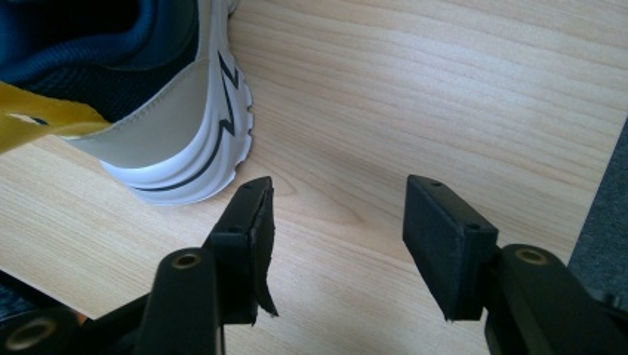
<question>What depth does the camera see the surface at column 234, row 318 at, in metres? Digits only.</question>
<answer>0.077</answer>
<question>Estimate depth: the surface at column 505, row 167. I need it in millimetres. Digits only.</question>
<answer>167</answer>
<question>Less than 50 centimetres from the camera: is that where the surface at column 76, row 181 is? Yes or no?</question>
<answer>Yes.</answer>
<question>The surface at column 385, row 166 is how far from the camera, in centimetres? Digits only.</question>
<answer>17.6</answer>
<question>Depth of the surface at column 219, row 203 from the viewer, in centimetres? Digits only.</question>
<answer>18.8</answer>
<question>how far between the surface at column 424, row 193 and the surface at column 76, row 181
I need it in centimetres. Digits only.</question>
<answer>21.2</answer>
